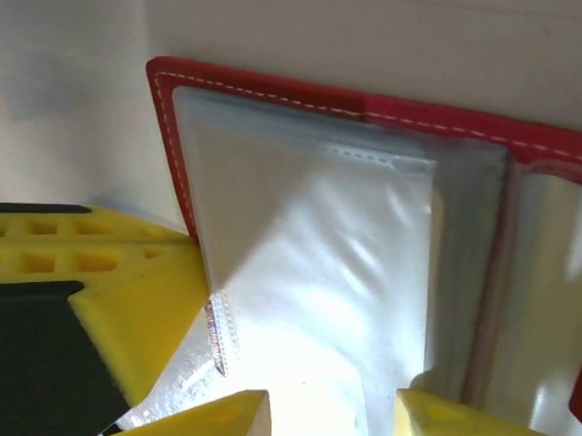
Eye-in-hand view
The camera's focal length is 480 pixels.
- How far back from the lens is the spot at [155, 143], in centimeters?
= 14
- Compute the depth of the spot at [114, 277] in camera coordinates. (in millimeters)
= 113
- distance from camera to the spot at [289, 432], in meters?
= 0.13
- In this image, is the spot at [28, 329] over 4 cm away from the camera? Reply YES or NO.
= YES
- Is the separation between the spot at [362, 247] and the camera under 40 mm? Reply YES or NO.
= NO
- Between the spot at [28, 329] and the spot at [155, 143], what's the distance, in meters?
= 0.06
